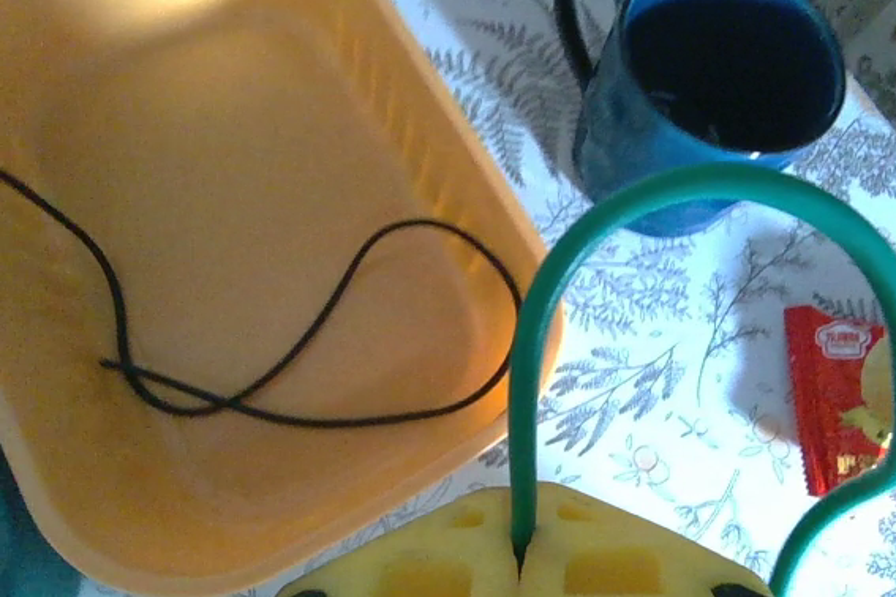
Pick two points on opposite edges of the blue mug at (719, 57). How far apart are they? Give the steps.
True size ~ 10.7 cm
Opposite edges: (577, 76), (837, 43)
Size in the image = sqrt((837 - 577)**2 + (76 - 43)**2) = 262 px
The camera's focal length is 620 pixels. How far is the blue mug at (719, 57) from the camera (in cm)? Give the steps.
Depth = focal length * true size / size in the image = 620 * 10.7 / 262 = 25.3 cm
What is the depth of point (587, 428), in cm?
25.6
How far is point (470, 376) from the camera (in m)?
0.251
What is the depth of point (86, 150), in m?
0.255
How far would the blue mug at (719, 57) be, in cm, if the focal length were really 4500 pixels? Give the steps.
Depth = focal length * true size / size in the image = 4500 * 10.7 / 262 = 183.8 cm
